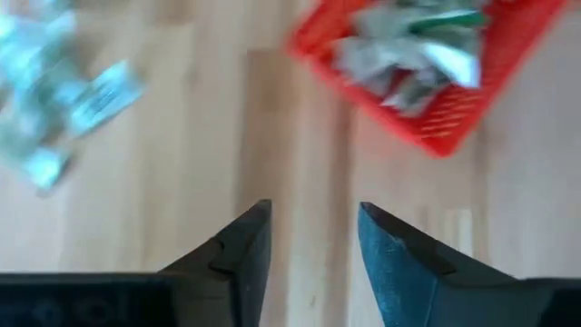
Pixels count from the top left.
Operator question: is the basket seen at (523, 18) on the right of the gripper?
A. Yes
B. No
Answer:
A. Yes
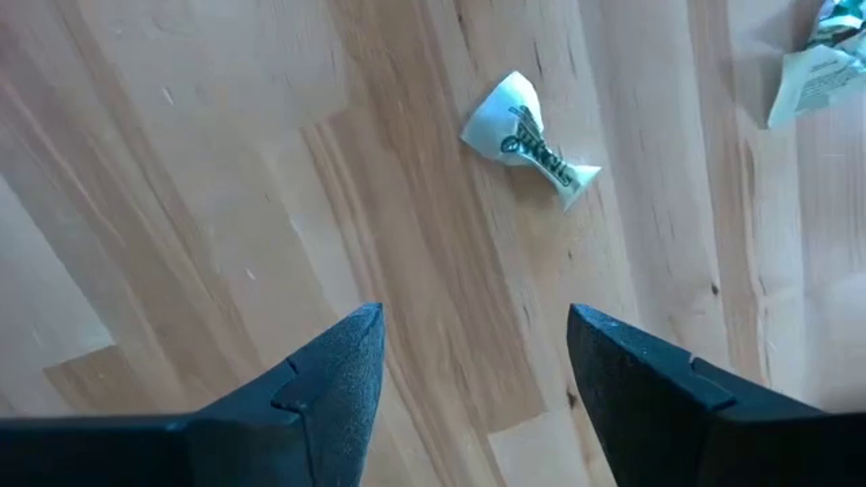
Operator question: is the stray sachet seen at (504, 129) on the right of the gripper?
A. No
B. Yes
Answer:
B. Yes
